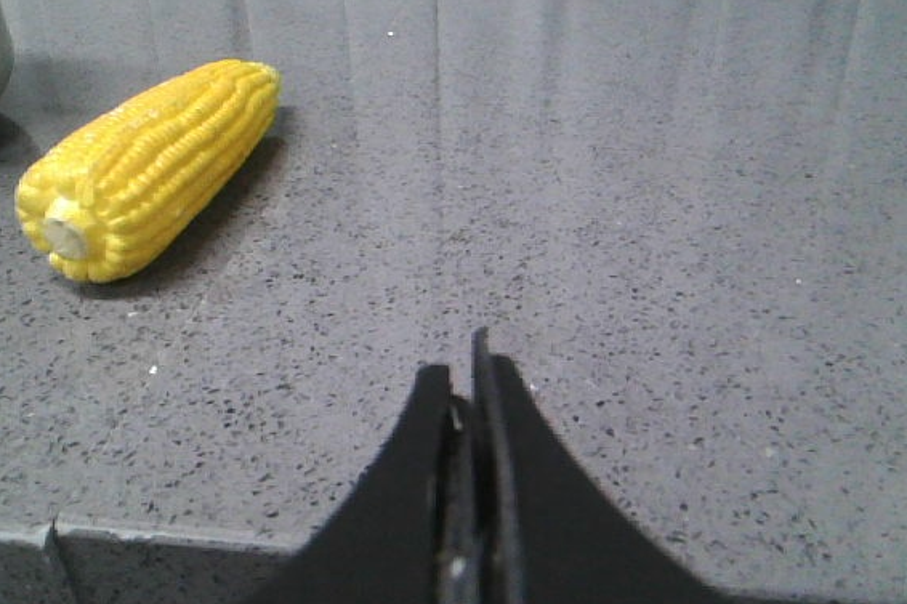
<question>Would you mind estimating how wide the corn is?
A) 4.9 cm
B) 8.3 cm</question>
<answer>A)</answer>
